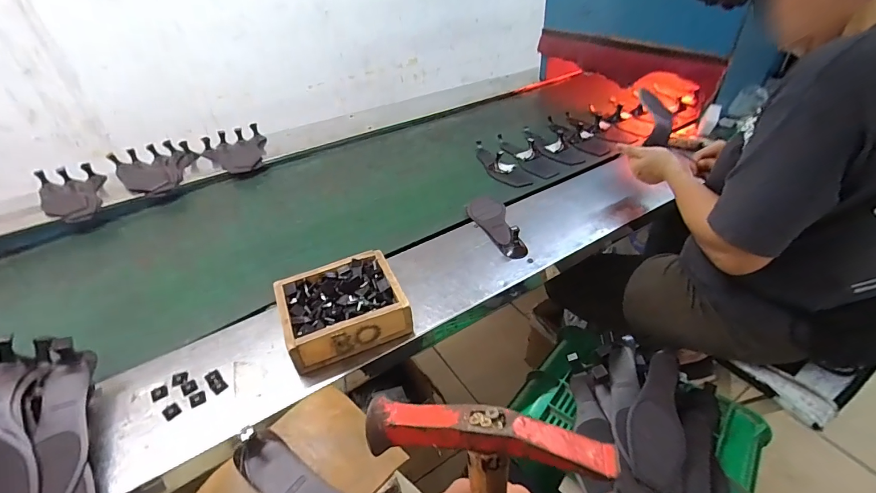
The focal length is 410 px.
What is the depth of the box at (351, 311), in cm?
64.5
